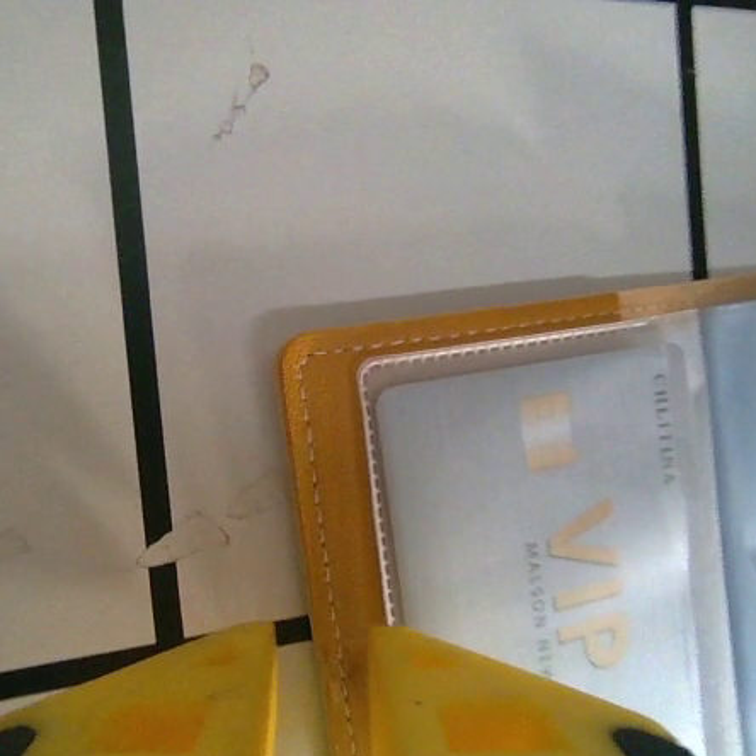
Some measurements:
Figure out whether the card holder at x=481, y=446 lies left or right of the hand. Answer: Right
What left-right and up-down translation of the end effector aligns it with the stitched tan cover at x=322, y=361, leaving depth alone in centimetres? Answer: 0.0 cm to the right / 3.6 cm up
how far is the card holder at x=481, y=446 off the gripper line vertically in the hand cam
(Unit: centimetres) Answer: 2.3 cm up
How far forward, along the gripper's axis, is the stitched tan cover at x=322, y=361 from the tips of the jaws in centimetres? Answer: 2.0 cm
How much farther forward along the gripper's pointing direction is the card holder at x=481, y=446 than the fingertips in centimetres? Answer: 1.9 cm
